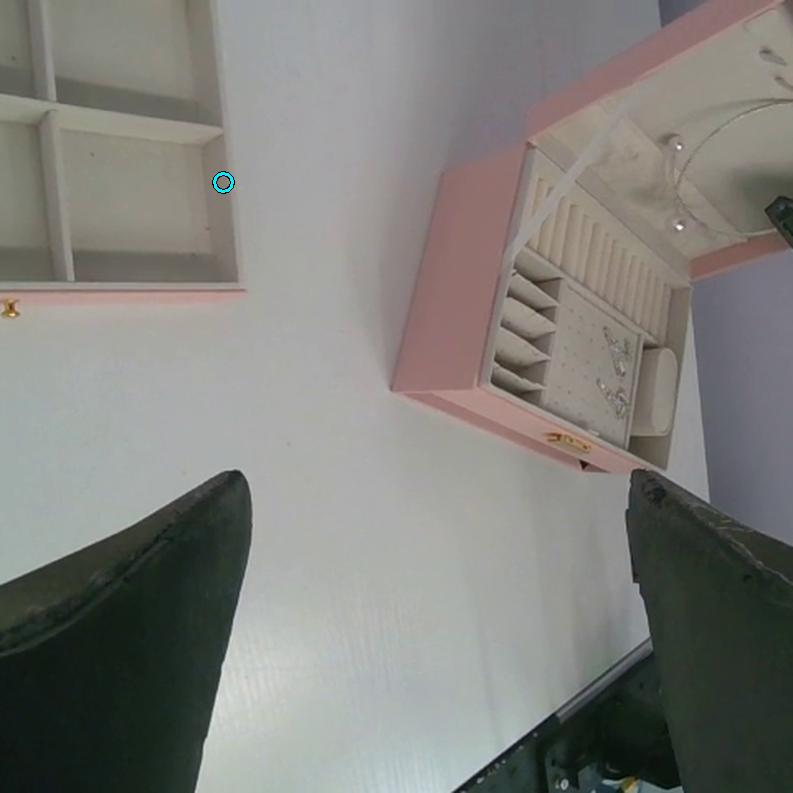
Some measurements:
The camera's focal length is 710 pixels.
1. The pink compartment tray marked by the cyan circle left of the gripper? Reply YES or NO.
YES
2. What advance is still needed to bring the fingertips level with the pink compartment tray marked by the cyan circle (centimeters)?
~24.7 cm
